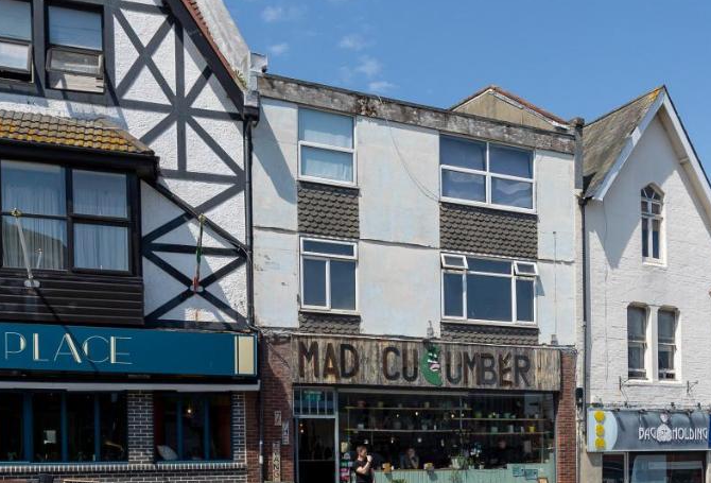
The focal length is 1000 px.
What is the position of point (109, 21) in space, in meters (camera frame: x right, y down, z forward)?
(-4.74, -4.26, 19.52)

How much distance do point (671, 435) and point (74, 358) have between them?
50.8ft

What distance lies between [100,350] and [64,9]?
6556 millimetres

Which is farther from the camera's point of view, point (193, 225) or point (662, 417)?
point (662, 417)

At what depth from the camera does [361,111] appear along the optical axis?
72.3 ft

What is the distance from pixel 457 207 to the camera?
2315 centimetres

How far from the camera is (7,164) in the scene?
59.6ft

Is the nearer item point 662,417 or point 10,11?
point 10,11

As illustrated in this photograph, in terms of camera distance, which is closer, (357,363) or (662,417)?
(357,363)

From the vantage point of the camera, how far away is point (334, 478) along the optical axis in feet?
69.2

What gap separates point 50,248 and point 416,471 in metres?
9.16

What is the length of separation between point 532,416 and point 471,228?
15.6 ft

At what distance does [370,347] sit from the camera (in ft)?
70.2

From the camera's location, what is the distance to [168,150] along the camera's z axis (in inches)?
775

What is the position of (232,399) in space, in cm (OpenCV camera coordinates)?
(-241, 313, 2002)

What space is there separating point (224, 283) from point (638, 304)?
11.6 m

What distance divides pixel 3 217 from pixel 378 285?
7.85m

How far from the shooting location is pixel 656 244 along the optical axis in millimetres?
26584

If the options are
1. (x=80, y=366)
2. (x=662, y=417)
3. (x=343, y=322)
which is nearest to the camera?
(x=80, y=366)

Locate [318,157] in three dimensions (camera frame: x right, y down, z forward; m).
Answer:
(-0.78, -1.81, 21.51)

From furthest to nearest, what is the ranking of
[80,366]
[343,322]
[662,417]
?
[662,417]
[343,322]
[80,366]

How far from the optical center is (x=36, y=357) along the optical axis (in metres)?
17.8

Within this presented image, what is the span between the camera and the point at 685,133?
26.4 metres
